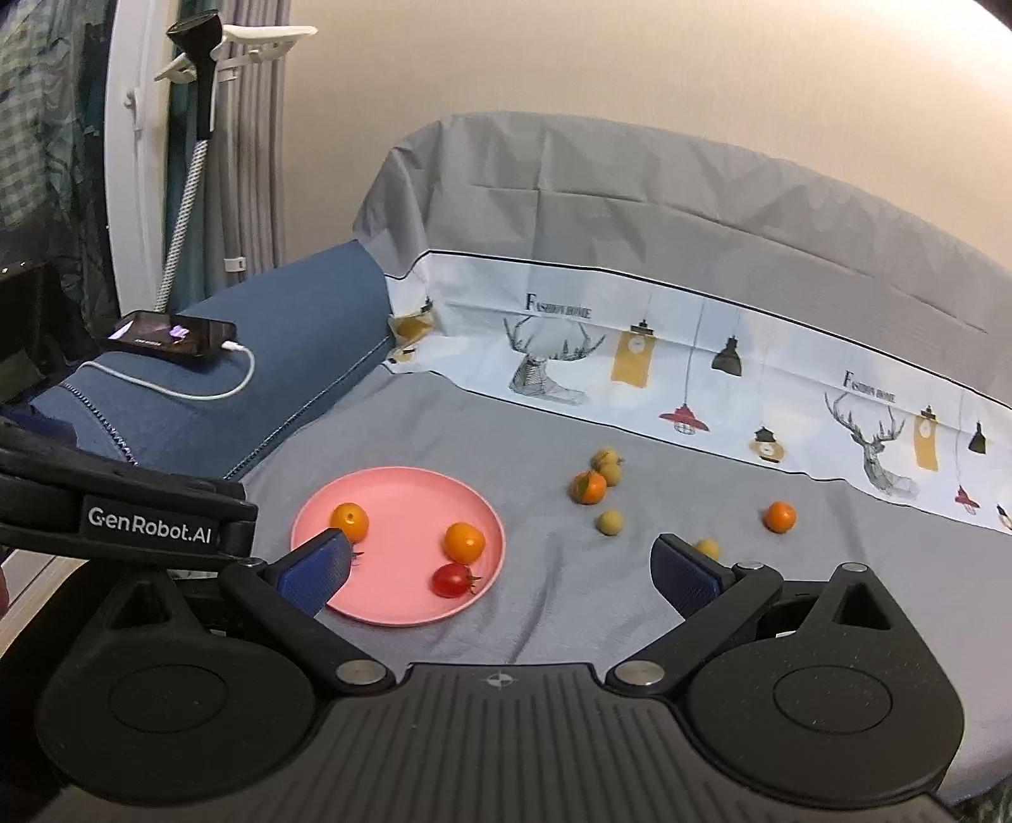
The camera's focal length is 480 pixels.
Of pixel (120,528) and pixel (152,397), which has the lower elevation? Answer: pixel (152,397)
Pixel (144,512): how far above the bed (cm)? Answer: approximately 27.9cm
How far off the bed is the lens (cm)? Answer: approximately 34.8cm
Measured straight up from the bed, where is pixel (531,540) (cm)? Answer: approximately 0.0cm
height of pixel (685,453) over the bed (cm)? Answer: approximately 0.0cm
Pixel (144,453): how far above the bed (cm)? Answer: approximately 12.8cm
